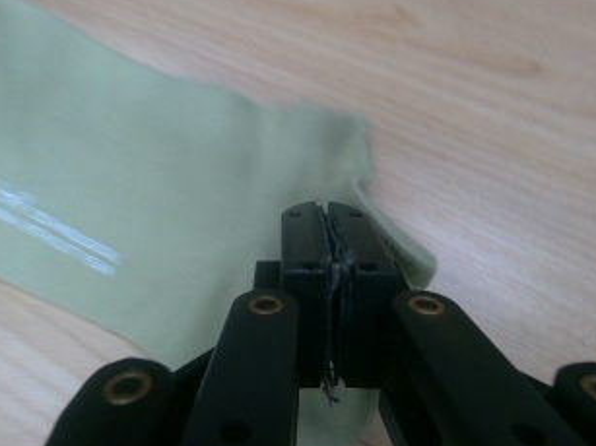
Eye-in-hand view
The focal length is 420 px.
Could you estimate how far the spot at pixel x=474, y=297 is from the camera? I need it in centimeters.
Roughly 12.5 centimetres

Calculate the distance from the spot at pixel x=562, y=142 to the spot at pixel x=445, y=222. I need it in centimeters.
Roughly 5.1 centimetres

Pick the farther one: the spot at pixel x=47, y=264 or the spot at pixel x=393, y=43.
The spot at pixel x=393, y=43

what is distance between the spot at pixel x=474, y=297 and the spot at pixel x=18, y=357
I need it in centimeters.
Roughly 12.8 centimetres

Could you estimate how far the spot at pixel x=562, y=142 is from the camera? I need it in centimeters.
Roughly 14.2 centimetres

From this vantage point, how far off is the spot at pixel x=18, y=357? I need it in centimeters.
Roughly 11.0 centimetres

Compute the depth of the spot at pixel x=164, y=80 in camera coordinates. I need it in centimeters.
Roughly 13.6 centimetres

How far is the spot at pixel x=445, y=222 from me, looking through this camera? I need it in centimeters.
Roughly 13.1 centimetres

